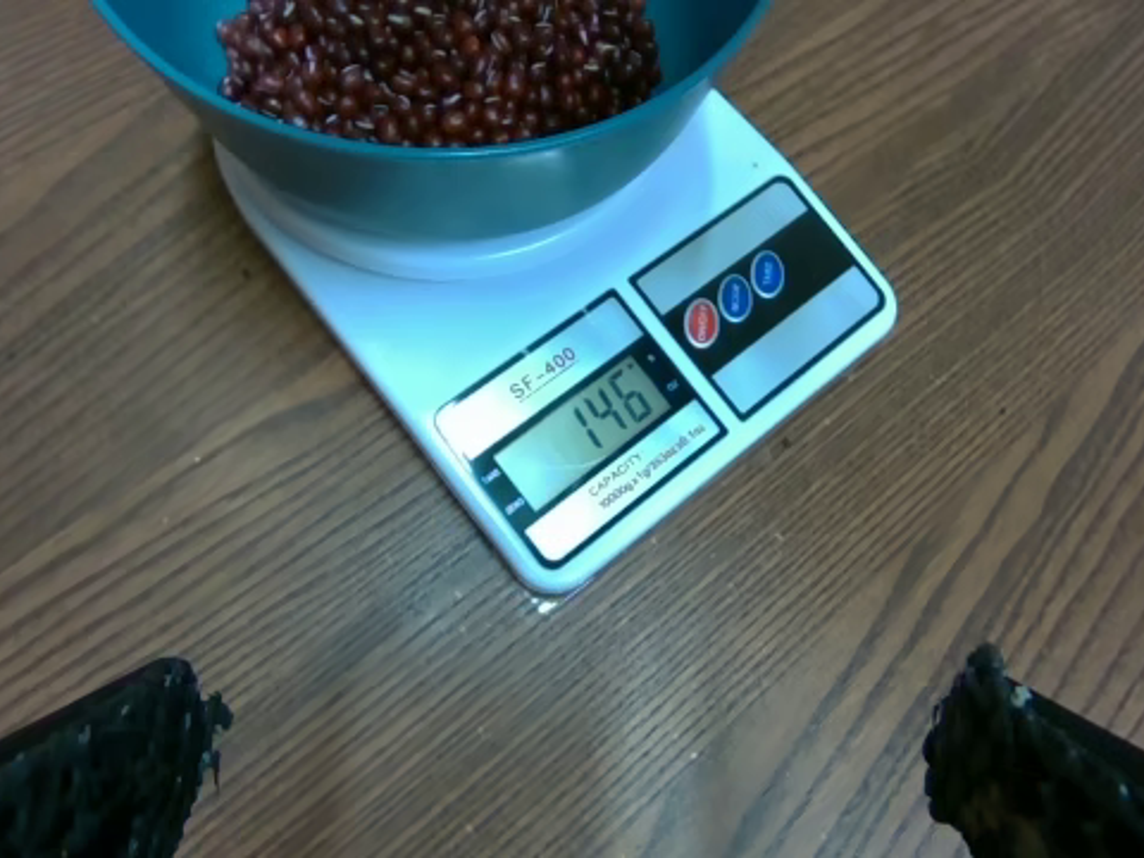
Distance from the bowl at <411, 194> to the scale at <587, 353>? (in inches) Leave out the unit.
3

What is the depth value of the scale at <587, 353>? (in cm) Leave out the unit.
23

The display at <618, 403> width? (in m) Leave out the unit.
0.02

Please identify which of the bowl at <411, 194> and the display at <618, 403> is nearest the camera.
bowl

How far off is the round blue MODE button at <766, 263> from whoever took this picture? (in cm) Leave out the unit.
25

